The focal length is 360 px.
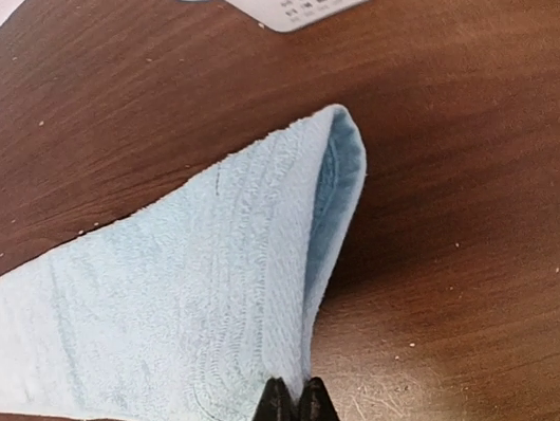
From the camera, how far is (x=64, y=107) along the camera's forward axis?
316mm

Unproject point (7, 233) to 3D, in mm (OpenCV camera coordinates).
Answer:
(-311, 28, 327)

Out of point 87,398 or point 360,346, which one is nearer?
point 360,346

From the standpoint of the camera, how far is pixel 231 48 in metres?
0.26

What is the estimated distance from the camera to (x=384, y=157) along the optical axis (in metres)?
0.21

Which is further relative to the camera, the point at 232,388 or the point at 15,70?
the point at 15,70

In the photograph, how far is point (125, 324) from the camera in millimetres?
248

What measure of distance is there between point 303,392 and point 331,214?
9.4cm

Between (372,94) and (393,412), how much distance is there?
19.9 centimetres

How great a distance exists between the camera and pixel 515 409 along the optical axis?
162 mm

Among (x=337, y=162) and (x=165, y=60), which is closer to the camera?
(x=337, y=162)

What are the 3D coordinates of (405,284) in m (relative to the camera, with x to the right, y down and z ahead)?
(0.072, 0.043, 0.196)

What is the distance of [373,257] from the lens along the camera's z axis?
20.4cm

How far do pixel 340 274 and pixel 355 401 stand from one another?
0.08 metres

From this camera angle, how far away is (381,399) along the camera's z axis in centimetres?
19.0

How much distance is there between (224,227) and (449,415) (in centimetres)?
18.1

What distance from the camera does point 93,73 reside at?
1.013 ft

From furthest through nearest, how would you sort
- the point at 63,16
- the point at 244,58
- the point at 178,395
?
the point at 63,16 → the point at 244,58 → the point at 178,395

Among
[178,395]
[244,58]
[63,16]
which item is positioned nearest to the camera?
[178,395]

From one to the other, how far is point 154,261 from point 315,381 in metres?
0.18

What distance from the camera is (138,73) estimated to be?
0.28 meters

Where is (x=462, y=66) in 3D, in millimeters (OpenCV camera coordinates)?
(118, -93, 199)

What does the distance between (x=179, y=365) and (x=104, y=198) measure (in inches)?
5.90
